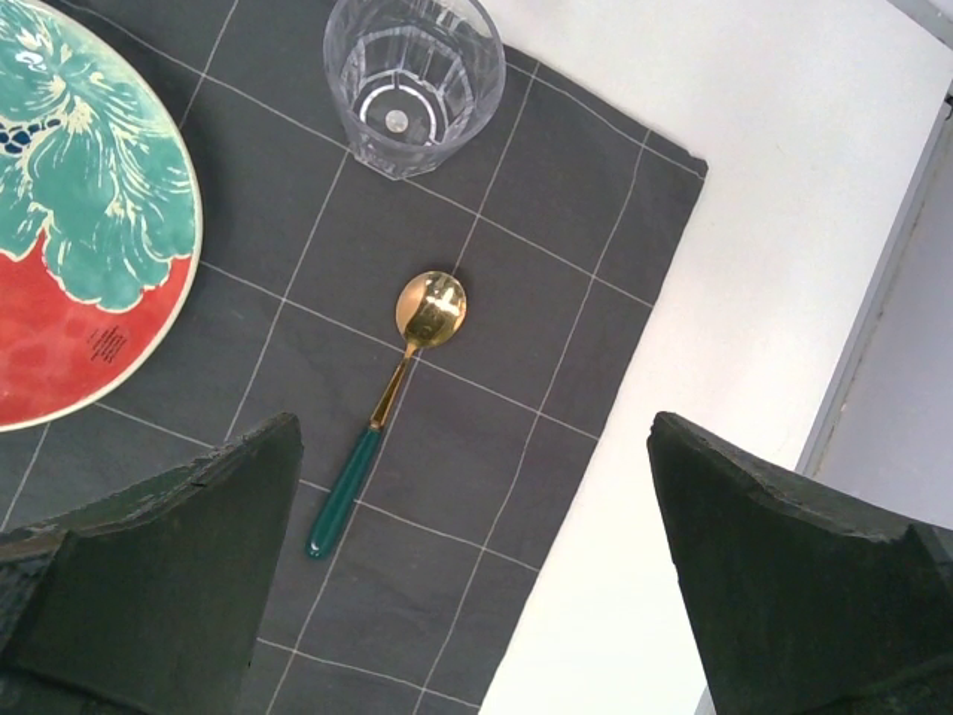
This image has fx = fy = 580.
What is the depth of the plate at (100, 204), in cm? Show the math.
Real span ~ 17.9 cm
Edge pixels: (101, 40), (101, 396)
Apparent span = 396 - 40 = 356 px
Depth = focal length * real span / apparent span = 580 * 17.9 / 356 = 29.2 cm
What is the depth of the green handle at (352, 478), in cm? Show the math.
Real span ~ 8.5 cm
Edge pixels: (313, 557), (377, 429)
Apparent span = sqrt((377 - 313)**2 + (557 - 429)**2) = 143 px
Depth = focal length * real span / apparent span = 580 * 8.5 / 143 = 34.5 cm
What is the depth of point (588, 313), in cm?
38.7
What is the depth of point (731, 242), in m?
0.41
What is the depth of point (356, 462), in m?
0.35
